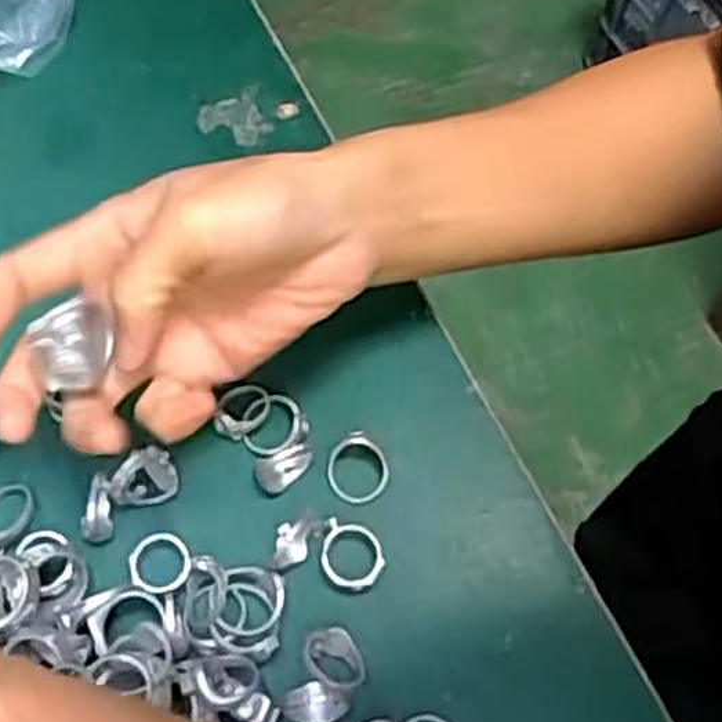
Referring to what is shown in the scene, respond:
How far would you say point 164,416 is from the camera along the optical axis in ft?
0.98

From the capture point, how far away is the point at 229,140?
1.413ft

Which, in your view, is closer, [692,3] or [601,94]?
[601,94]

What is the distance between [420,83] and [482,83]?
9.8 centimetres

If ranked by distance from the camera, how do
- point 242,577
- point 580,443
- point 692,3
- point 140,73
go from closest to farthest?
1. point 242,577
2. point 140,73
3. point 580,443
4. point 692,3

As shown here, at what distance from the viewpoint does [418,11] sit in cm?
146.8

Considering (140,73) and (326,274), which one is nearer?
(326,274)

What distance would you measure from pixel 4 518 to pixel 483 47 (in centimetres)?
127.0

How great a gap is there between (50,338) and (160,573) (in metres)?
0.10

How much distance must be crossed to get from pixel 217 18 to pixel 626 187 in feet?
0.73

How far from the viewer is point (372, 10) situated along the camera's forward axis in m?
1.46

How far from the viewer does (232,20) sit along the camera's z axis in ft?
1.51

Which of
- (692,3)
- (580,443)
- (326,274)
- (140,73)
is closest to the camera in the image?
(326,274)

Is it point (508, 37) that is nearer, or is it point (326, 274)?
point (326, 274)

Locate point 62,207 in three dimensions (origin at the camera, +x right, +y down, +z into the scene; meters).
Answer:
(-0.135, -0.069, 0.421)

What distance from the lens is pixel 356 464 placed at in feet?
1.21

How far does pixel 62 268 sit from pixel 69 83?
17.9cm

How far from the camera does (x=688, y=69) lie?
15.15 inches

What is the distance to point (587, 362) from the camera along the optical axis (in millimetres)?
1151

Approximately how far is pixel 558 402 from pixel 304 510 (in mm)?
821

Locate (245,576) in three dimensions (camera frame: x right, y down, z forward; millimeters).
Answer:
(-41, 76, 345)

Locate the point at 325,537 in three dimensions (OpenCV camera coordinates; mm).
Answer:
(-13, 64, 355)

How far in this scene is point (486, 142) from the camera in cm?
34.3
